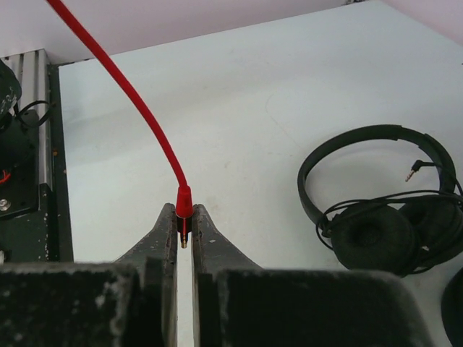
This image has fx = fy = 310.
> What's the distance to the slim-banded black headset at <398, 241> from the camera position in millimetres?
256mm
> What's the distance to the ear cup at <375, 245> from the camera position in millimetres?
266mm
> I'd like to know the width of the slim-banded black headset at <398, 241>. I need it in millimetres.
142mm
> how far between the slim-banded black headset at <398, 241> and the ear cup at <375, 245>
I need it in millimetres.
18mm
